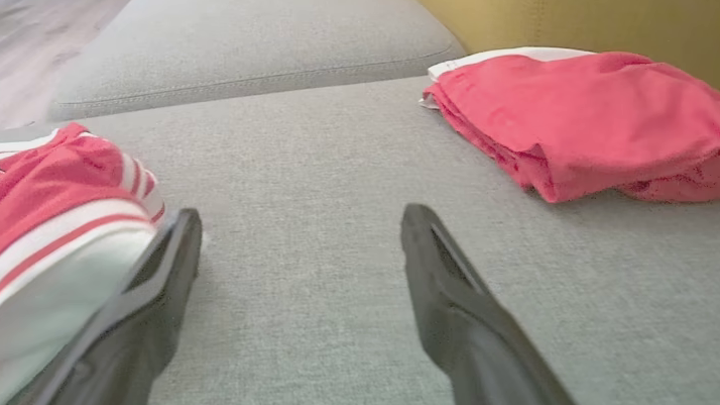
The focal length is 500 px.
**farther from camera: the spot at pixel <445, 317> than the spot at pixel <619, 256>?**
no

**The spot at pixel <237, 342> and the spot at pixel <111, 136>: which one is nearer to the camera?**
the spot at pixel <237, 342>

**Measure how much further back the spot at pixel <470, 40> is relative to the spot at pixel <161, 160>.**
37.3 centimeters

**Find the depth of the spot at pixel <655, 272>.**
23.5 centimeters

